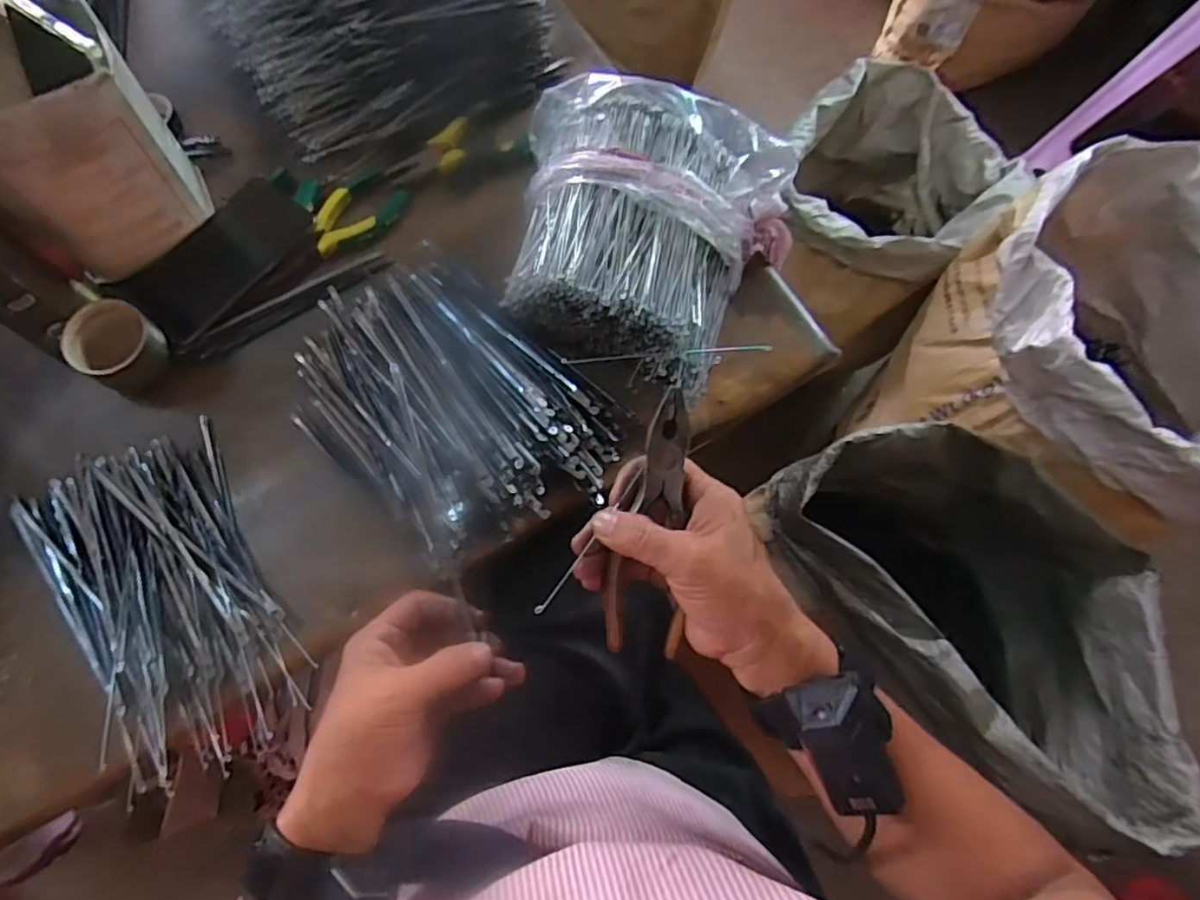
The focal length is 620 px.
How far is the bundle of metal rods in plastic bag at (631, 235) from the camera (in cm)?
49.1
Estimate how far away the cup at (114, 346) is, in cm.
49.9
